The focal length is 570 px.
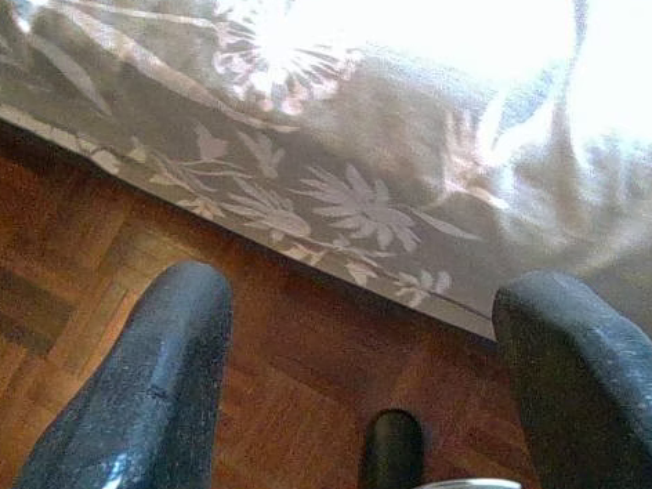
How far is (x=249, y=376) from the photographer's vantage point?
682 millimetres

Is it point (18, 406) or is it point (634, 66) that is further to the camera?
point (18, 406)

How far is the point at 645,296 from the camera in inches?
11.93

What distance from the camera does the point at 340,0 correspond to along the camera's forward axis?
1.020 feet

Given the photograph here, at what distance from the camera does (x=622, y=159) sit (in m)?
0.287

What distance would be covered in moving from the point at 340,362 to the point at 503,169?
425mm

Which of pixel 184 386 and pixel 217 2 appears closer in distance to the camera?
pixel 184 386

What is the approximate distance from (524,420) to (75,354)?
28.07 inches

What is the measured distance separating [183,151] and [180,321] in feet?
1.124

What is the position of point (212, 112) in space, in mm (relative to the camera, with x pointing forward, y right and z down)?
(340, -70, -80)

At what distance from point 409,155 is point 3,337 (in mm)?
641

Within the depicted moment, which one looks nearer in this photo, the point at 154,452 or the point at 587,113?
the point at 154,452

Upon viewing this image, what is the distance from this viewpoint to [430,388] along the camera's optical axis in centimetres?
66.4

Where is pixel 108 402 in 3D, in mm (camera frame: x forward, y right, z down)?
(61, -24, 18)

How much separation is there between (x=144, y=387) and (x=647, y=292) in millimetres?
308

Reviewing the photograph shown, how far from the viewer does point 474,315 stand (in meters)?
0.434

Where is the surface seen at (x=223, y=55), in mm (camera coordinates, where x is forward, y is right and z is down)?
(321, -59, -108)

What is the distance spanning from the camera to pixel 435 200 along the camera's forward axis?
1.045 feet

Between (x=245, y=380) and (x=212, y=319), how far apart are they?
621mm

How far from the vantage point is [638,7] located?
299 millimetres

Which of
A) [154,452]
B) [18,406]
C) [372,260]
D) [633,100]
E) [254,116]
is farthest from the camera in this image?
[18,406]

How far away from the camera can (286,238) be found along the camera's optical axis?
47.2 centimetres

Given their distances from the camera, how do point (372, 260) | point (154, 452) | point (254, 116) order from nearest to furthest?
1. point (154, 452)
2. point (254, 116)
3. point (372, 260)
